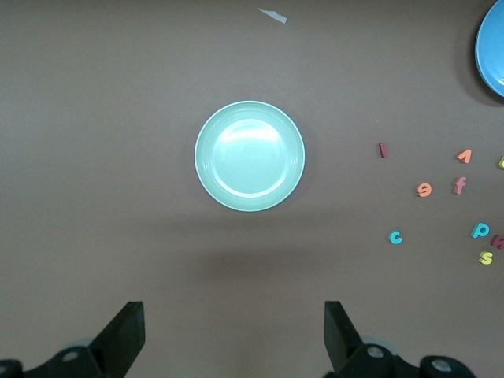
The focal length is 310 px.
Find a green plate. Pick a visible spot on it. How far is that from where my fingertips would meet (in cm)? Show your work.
Where the fingertips would meet: at (235, 307), depth ≈ 16.4 cm
Green plate: at (249, 151), depth ≈ 56.5 cm
Ahead = object depth - fingertip depth = 56.5 - 16.4 = 40.1 cm
Right of the fingertips ≈ 0.1 cm
Down from the fingertips ≈ -13.8 cm
Distance = √(ahead² + right² + down²) = √(40.1² + 0.1² + (-13.8)²) = 42.4 cm
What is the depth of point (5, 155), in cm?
56.9
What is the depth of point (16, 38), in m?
0.544
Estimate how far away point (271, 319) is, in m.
0.613
